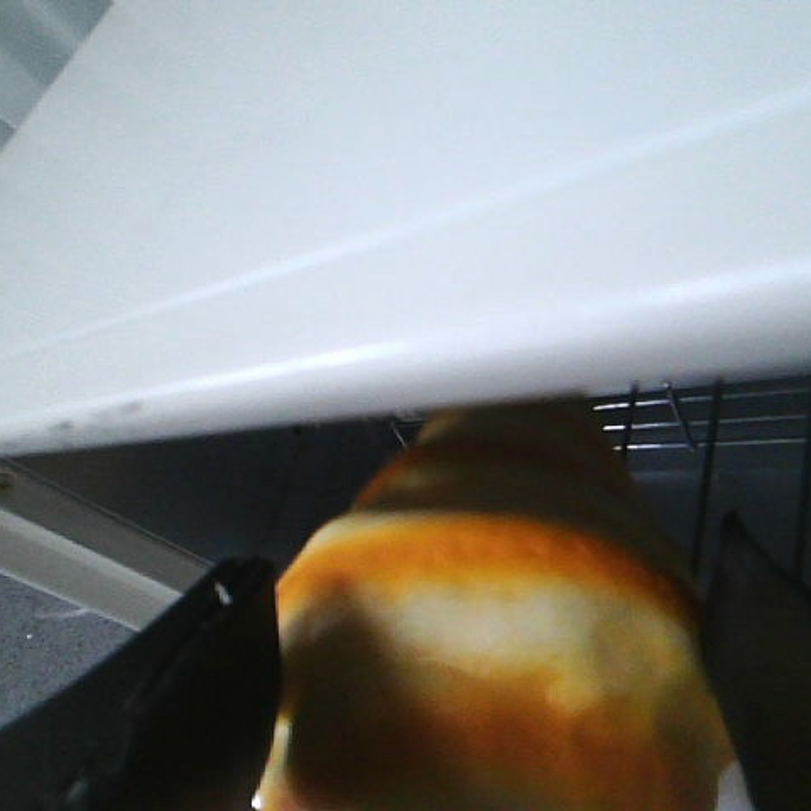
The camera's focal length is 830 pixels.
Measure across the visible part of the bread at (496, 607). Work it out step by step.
Real size: about 5.8 cm
Opposite edges: (279, 607), (696, 607)
Apparent size = 696 - 279 = 417 px
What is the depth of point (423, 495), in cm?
12.2
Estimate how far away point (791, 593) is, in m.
0.10
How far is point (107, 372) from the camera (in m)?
0.09
